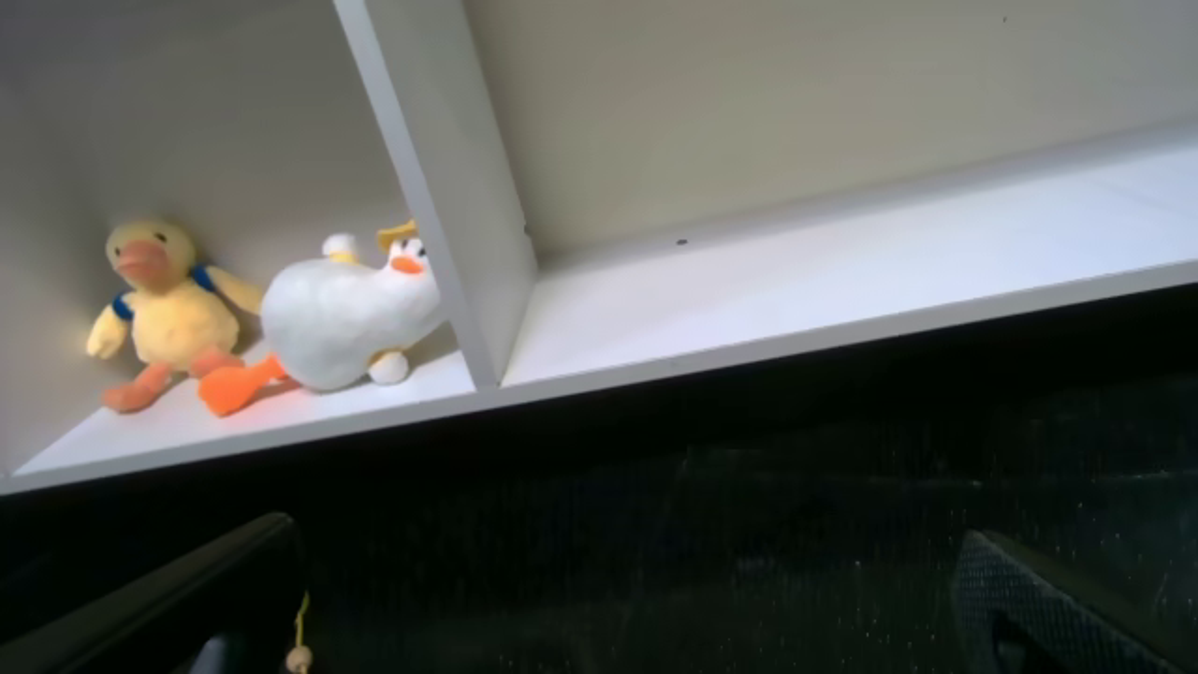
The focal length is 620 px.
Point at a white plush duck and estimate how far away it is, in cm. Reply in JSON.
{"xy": [350, 311], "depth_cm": 33.3}
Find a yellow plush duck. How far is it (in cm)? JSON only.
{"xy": [180, 319], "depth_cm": 42.1}
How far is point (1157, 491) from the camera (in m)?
0.28
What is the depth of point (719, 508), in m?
0.33
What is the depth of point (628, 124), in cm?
45.4
